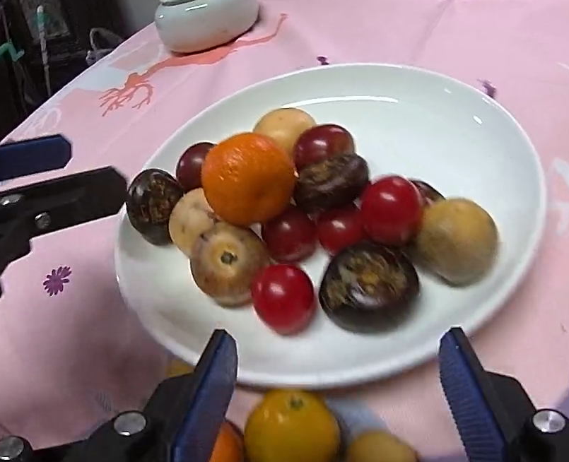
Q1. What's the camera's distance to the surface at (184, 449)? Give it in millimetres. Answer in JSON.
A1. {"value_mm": 76}

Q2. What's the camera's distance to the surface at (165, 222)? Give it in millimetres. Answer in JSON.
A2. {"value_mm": 259}

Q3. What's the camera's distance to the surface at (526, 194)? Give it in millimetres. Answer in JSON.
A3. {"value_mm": 204}

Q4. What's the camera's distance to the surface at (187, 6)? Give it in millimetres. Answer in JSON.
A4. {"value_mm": 477}

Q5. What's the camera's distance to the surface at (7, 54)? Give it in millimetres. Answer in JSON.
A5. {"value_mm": 1408}

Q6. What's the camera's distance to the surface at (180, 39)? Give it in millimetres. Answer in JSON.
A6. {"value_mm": 505}

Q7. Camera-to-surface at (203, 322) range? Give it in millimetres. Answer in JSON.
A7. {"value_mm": 228}

